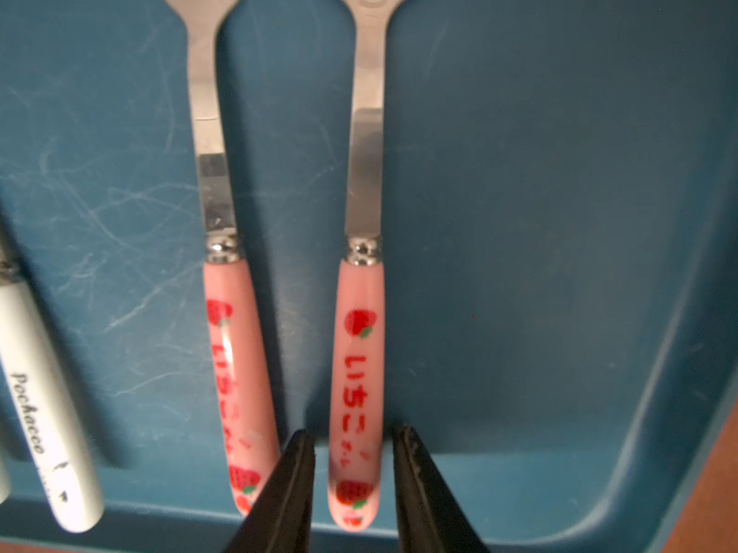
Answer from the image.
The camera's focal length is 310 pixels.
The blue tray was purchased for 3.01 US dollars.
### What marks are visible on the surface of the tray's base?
The base bears numerous thin, pale scratches.

### How far from the camera would you say the point near (235, 363) is, in millimeters?
79 mm

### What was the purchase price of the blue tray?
3.01 US dollars

### Could you check if the blue tray near (552, 238) is closer to the camera than 46 mm? (Y/N)
N

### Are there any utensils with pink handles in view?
Yes, there are utensils with pink handles in view.

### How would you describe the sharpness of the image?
Slightly soft and blurry

### Is the point at (112, 419) more than 200 mm from where the picture was taken? (Y/N)
N

